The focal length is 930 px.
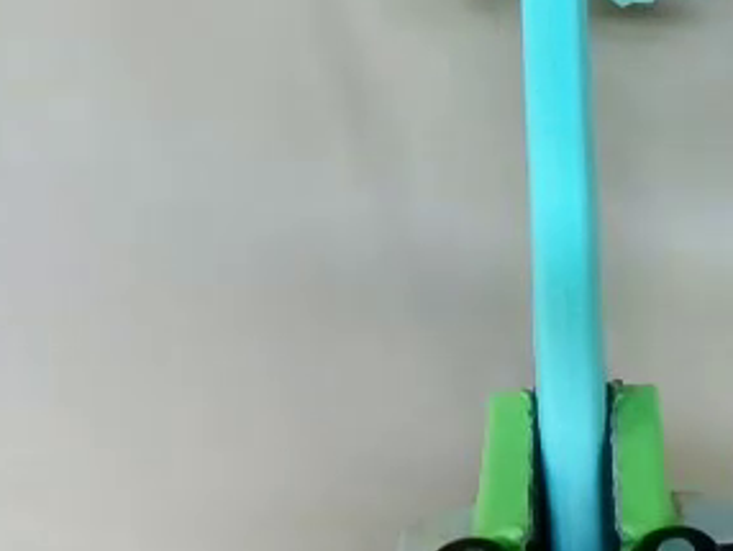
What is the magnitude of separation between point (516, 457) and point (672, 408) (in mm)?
95

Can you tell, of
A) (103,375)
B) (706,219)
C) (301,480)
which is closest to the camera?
(706,219)

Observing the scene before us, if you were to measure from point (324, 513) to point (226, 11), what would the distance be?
0.466 ft

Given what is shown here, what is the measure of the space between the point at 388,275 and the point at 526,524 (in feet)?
0.40

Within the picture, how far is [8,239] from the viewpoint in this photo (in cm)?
27.9

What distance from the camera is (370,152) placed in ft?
0.80

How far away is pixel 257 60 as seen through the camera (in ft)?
0.84

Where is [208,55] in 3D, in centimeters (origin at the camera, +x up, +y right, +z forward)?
(6.2, -4.6, 26.1)

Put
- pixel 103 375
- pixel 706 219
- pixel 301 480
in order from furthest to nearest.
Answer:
pixel 103 375 > pixel 301 480 > pixel 706 219

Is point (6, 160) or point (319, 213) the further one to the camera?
point (6, 160)

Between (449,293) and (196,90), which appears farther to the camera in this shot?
(196,90)

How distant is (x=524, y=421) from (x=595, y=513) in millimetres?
18

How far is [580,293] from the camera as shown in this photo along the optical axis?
143 mm

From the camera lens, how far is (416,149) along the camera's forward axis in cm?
24.0

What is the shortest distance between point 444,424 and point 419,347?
21 millimetres

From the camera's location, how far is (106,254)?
10.51 inches

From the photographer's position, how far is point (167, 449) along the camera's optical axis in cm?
25.8

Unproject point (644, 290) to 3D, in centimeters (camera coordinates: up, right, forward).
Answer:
(-0.4, 6.7, 22.0)

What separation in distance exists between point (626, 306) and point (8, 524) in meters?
0.20

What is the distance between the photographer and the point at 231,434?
252mm

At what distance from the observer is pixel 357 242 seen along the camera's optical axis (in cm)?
24.3

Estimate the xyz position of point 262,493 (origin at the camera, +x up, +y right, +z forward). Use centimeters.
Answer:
(-5.9, -2.9, 24.8)

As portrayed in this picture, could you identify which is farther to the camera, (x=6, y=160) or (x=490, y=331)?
(x=6, y=160)
